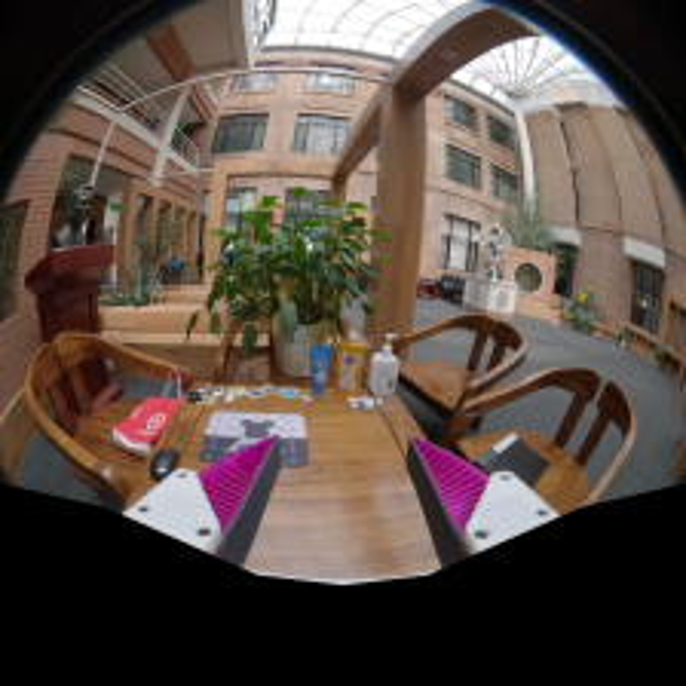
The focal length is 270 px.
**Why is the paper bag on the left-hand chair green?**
The bag on the left-hand chair is actually red, with a white design on it.

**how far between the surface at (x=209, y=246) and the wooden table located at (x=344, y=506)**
4807 millimetres.

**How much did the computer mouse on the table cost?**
I can't tell the price of the mouse from a photo.

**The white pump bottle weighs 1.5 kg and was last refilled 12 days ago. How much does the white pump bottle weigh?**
The white pump bottle weighs 1.5 kg.

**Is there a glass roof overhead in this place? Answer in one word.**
Yes

